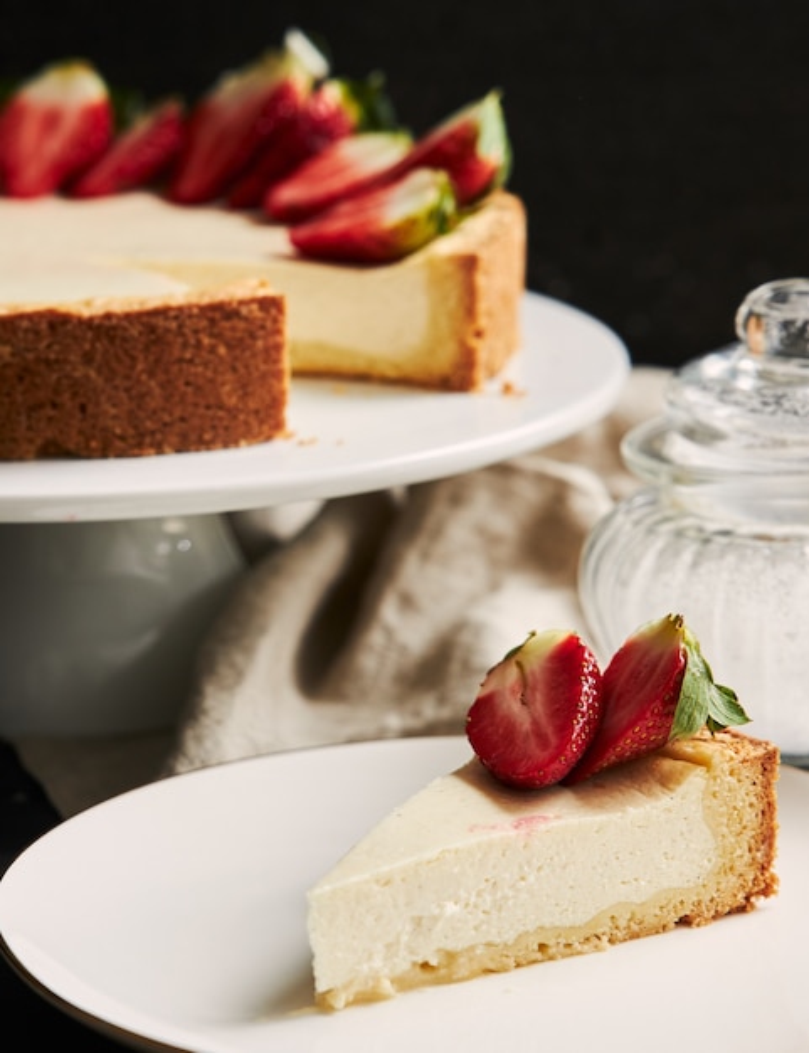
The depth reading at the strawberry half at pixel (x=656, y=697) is 60.7 cm.
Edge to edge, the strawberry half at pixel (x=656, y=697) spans 2.3 cm.
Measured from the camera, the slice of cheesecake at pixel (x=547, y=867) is 60.9 cm away.
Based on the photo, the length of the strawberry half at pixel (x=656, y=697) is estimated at 3.9 cm.
